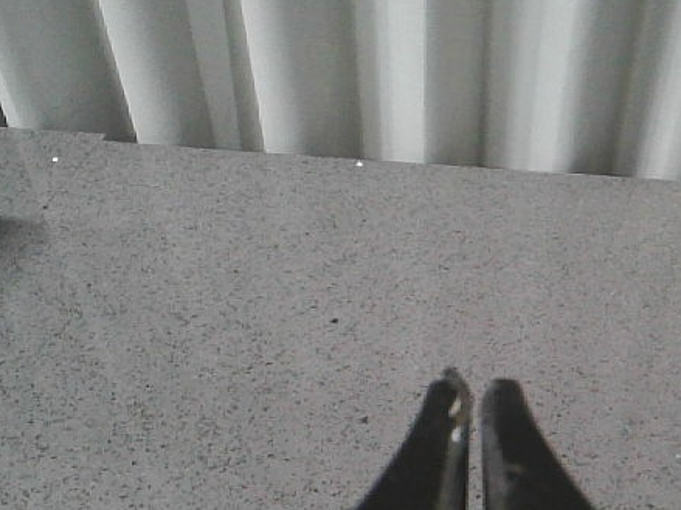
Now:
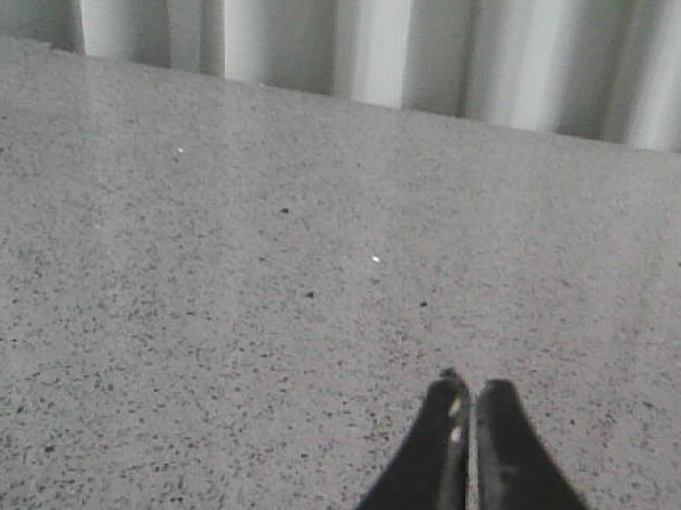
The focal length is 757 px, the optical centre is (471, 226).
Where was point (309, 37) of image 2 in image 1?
[335, 107]
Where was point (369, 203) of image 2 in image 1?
[409, 300]
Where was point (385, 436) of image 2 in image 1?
out of view
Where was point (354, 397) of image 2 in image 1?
out of view
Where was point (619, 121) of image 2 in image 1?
[629, 158]
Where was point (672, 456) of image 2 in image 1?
out of view
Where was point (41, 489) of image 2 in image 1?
out of view
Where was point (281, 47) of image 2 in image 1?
[311, 119]
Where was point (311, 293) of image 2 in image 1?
[370, 419]
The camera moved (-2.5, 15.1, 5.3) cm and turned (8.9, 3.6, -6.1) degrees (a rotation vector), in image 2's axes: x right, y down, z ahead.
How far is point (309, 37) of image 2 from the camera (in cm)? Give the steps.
In image 1: (335, 107)
Lens distortion: small
Without the rotation = (335, 107) rotated by (-8.9, -3.6, 6.1) degrees = (295, 208)
Shift in y = 208 - 37 = 171 px
Pixels from centre = 208 - 226 = -18 px
Depth = (focal length * move down - pixels from centre * move ahead) / shift = (757 * 15.1 - (-18) * 5.3) / 171 = (11430.7 - (-95.4)) / 171 = 11526.1 / 171 = 67.4 cm
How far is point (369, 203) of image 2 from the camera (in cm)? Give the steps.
In image 1: (409, 300)
Lens distortion: small
Without the rotation = (409, 300) rotated by (-8.9, -3.6, 6.1) degrees = (344, 412)
Shift in y = 412 - 203 = 209 px
Pixels from centre = 412 - 226 = 186 px
Depth = (focal length * move down - pixels from centre * move ahead) / shift = (757 * 15.1 - 186 * 5.3) / 209 = (11430.7 - 985.8) / 209 = 10444.9 / 209 = 50.0 cm
